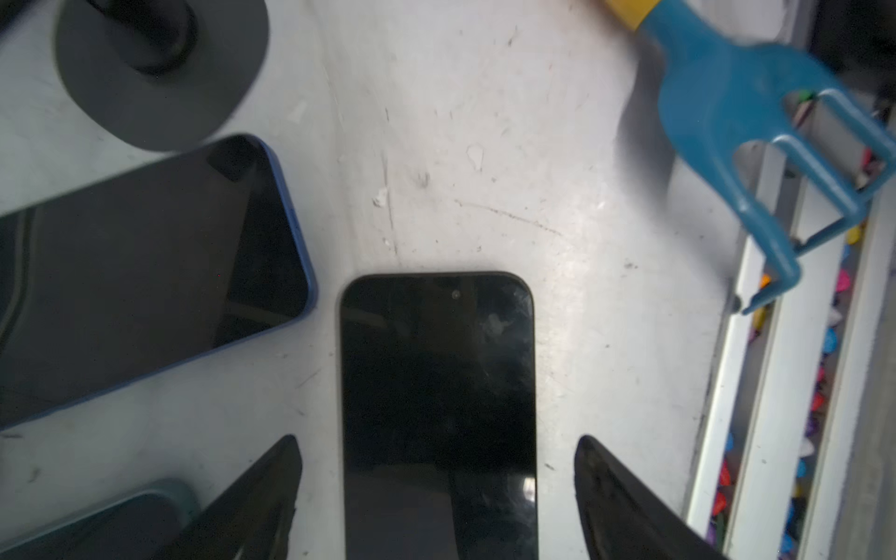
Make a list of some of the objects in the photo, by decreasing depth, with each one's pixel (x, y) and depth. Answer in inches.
- black round stand: [157, 75], 5.0 in
- black smartphone: [105, 285], 4.7 in
- black smartphone: [437, 388], 4.7 in

